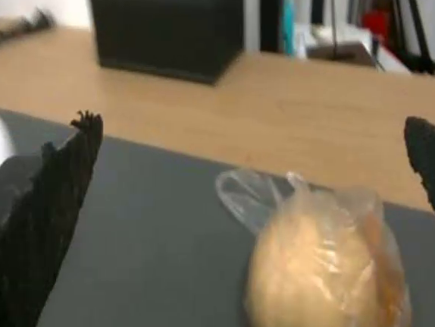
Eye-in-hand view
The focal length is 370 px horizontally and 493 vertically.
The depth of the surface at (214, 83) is 0.49 m.
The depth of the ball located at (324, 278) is 0.19 m.
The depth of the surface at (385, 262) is 0.20 m.
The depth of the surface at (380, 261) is 0.20 m.
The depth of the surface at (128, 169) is 0.36 m.
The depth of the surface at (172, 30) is 0.49 m.
